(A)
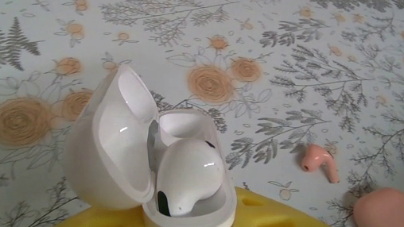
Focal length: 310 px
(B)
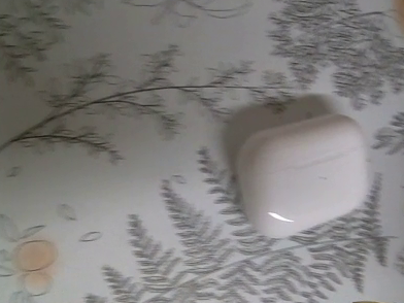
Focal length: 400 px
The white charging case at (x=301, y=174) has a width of fifty-seven millimetres.
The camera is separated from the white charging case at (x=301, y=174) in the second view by one hundred fifty-four millimetres.
